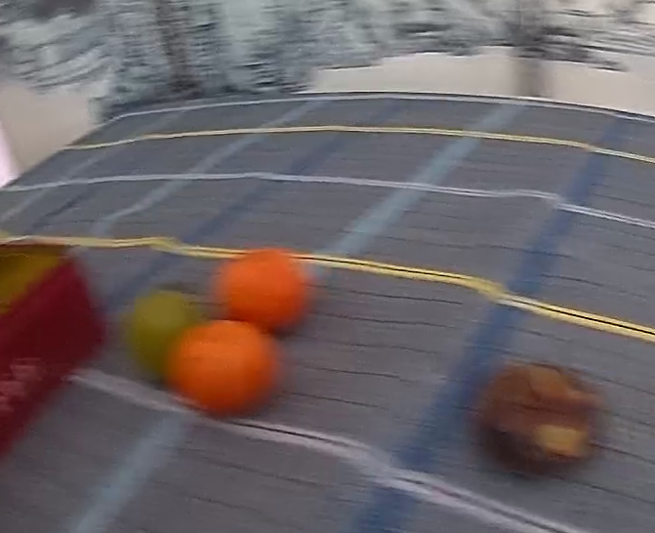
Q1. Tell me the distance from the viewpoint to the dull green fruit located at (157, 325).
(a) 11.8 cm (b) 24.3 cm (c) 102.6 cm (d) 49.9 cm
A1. (b)

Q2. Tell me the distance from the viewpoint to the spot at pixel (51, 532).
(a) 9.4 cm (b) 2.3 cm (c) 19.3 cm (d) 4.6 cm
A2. (c)

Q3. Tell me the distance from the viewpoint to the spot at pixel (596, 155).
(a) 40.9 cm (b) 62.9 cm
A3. (a)

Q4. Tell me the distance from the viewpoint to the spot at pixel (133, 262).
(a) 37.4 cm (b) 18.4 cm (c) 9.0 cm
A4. (a)

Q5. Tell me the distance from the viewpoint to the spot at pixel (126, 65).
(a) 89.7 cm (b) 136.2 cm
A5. (a)

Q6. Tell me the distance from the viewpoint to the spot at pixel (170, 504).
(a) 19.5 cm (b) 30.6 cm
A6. (a)

